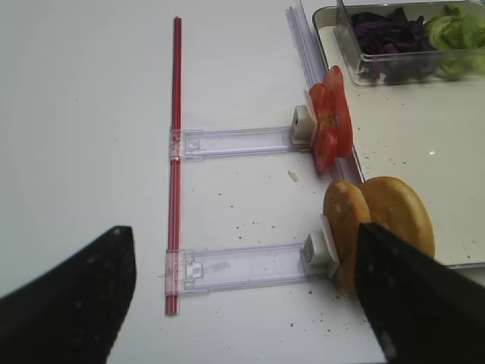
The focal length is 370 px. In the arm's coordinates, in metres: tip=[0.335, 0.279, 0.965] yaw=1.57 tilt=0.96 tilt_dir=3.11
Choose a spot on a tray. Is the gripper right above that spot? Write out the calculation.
Tray: at (418, 134)
Going straight down, the gripper lands at: (232, 346)
Offset right in the picture ~ 0.204 m
Offset up in the picture ~ 0.211 m
Picture right, in the arm's axes = (cos(yaw), sin(yaw)) = (cos(1.57), sin(1.57)) = (0.001, 1.000)
Picture up, in the arm's axes = (-sin(yaw), cos(yaw)) = (-1.000, 0.001)
Move = offset right * picture right + offset up * picture up = 0.204 * (0.001, 1.000) + 0.211 * (-1.000, 0.001) = (-0.211, 0.204) m
Goal = tip + move = (0.335, 0.279) + (-0.211, 0.204) = (0.124, 0.483) m
Length of the move = sqrt((-0.211)**2 + 0.204**2) = 0.293 m
Lined up (within 0.02 m)? 0.293 >= 0.02, so no
